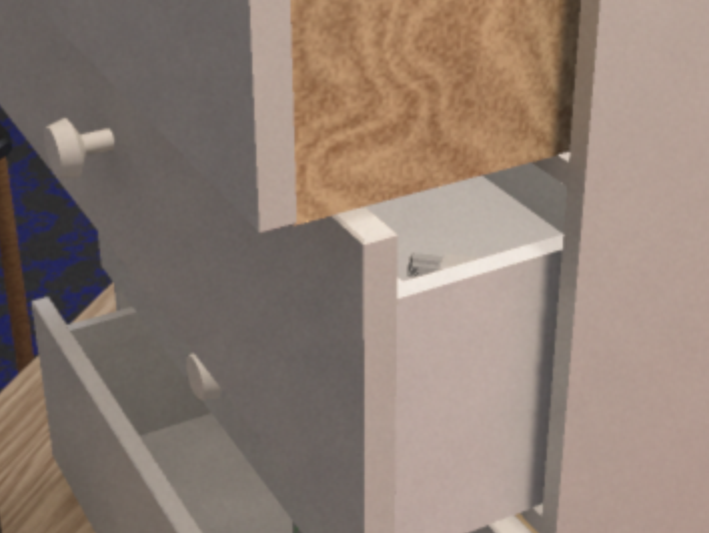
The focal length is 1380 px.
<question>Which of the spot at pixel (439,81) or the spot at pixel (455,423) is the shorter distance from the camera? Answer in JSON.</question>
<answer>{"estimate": "spot at pixel (439,81)"}</answer>
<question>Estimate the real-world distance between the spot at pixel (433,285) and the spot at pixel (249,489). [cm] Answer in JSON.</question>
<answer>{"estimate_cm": 55.8}</answer>
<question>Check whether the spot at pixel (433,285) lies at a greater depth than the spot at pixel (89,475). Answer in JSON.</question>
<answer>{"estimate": false}</answer>
